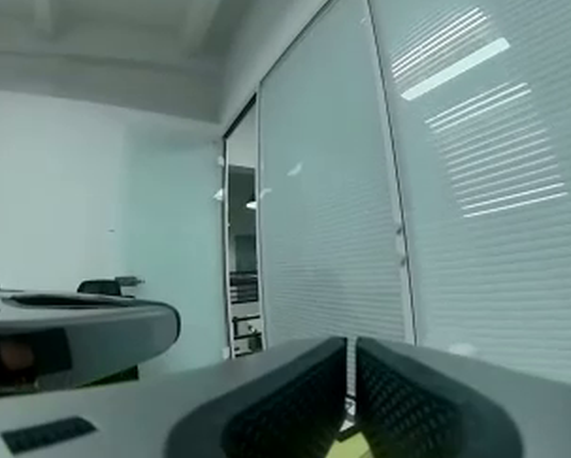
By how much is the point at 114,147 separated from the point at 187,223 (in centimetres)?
87.6

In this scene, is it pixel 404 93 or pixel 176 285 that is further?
pixel 176 285

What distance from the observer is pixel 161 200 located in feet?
7.663

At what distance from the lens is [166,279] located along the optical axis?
90.39 inches

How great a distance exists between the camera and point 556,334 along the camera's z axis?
0.407 meters

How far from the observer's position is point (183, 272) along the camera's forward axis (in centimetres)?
235.9

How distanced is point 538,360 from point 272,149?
1511mm

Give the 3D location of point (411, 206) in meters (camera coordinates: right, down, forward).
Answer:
(0.364, -0.062, 0.760)

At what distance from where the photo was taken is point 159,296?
2.254 m

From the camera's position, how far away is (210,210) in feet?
8.221

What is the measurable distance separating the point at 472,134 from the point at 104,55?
3.037 metres

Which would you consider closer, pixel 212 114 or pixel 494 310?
pixel 494 310

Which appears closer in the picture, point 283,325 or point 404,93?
point 404,93

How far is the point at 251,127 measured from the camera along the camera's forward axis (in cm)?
219.6

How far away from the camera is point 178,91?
248.7cm

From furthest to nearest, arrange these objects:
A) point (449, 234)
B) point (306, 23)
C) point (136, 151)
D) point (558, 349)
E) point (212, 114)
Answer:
point (212, 114) → point (136, 151) → point (306, 23) → point (449, 234) → point (558, 349)

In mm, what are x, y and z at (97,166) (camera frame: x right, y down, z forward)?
(-1538, -459, 2136)

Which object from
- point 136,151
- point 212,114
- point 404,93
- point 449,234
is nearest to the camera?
point 449,234

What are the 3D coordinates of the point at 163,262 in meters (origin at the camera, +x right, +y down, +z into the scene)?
(-0.994, 0.281, 2.297)

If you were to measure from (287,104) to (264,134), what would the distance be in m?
0.299

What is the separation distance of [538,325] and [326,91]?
1.133m

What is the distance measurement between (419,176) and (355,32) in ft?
2.304

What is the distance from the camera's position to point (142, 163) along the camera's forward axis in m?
2.295
